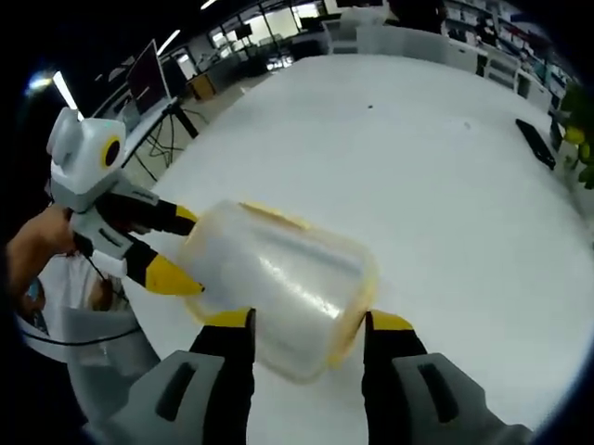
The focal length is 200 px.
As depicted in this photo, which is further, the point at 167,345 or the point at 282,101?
the point at 282,101

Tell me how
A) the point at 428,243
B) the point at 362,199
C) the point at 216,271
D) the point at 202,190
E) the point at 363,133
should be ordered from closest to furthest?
the point at 428,243, the point at 216,271, the point at 362,199, the point at 363,133, the point at 202,190

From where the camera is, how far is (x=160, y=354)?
0.631 feet

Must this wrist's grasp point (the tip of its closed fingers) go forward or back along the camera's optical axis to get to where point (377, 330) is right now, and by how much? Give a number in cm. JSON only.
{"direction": "back", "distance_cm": 4.8}

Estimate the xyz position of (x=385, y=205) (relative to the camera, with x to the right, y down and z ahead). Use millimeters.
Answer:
(97, -24, 220)

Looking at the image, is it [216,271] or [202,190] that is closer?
[216,271]

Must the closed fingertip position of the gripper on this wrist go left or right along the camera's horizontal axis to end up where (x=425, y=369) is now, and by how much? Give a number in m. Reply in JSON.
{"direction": "right", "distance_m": 0.029}

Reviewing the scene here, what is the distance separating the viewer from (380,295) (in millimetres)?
174

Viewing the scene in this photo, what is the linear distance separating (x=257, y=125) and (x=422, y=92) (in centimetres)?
42.3

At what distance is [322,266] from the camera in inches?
7.33

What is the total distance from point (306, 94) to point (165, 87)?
1.419 feet

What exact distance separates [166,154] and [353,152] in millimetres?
928

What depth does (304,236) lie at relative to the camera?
21.0 centimetres

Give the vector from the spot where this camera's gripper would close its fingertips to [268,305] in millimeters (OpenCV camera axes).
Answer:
(-45, 20, 44)

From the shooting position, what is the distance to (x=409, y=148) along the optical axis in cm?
25.5

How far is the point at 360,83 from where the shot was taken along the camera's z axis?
1.365 ft

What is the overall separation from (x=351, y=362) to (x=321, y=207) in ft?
0.59

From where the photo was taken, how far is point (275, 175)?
0.30 meters

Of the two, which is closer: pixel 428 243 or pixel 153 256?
pixel 153 256

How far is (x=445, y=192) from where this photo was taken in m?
0.20

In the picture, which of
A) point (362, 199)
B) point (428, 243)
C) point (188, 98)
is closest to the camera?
point (428, 243)

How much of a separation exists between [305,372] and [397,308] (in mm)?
106

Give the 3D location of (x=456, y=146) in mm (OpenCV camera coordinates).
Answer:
(253, -133, 236)

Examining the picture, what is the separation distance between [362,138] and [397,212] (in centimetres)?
15.1

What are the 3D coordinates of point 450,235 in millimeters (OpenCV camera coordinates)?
(166, 11, 179)

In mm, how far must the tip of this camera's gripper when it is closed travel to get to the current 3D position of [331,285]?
49

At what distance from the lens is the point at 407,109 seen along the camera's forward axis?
1.016ft
